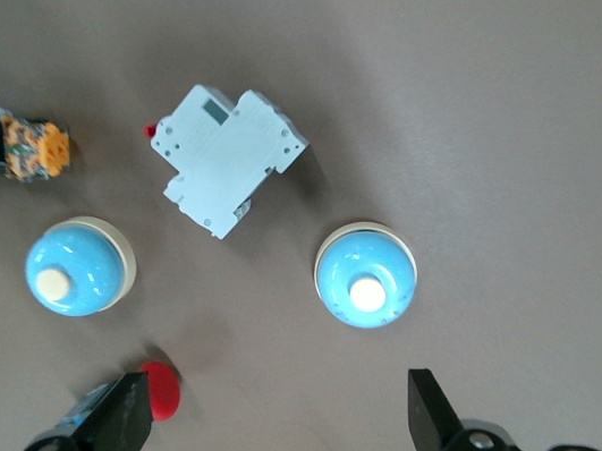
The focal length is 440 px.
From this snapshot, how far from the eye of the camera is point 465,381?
0.973 ft

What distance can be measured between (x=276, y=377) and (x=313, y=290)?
7.1 centimetres

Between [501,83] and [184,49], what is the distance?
18.9 centimetres

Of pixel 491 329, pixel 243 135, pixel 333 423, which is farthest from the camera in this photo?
pixel 333 423

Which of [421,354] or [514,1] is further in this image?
[421,354]

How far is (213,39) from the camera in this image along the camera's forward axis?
25.9 centimetres

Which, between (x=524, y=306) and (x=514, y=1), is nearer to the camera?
(x=514, y=1)

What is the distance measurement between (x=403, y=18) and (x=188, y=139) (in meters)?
0.140

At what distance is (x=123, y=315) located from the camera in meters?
0.309

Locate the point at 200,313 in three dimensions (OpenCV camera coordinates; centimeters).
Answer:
(-6.9, 6.0, 30.3)

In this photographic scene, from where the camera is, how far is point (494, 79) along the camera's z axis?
0.250 meters

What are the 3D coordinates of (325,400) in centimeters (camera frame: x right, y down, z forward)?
(1.8, 12.3, 31.0)

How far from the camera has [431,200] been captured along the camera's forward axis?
27.0 cm

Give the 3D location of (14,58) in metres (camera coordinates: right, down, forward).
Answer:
(-0.179, -0.104, 0.272)

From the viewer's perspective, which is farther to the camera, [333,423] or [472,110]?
[333,423]

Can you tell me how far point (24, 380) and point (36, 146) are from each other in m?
0.183

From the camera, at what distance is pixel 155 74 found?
26.7 centimetres

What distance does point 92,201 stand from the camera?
0.290 m

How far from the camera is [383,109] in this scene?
0.260 metres

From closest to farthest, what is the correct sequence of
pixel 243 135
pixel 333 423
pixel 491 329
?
pixel 243 135 → pixel 491 329 → pixel 333 423

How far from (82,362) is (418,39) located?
0.315 metres

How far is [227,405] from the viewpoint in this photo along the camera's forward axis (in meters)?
0.318

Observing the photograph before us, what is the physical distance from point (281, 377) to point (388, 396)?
75mm
